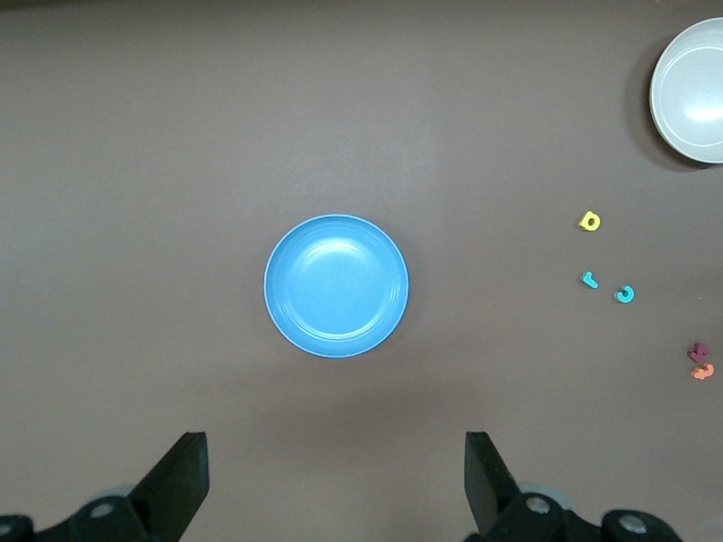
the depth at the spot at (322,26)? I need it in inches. 23.6 in
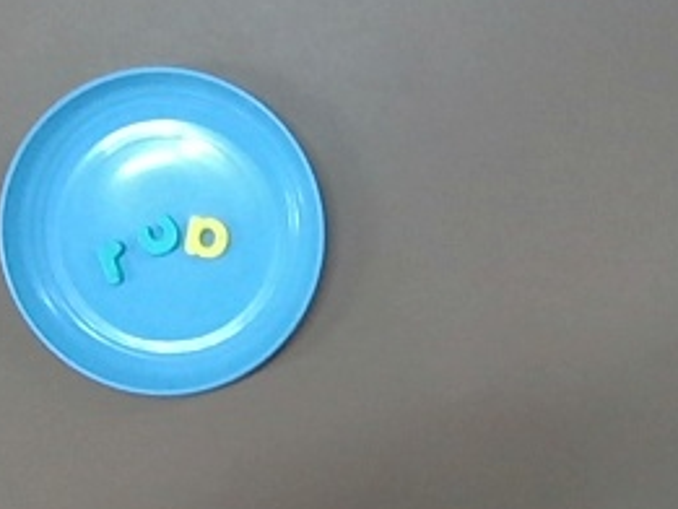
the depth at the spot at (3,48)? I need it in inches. 24.3 in
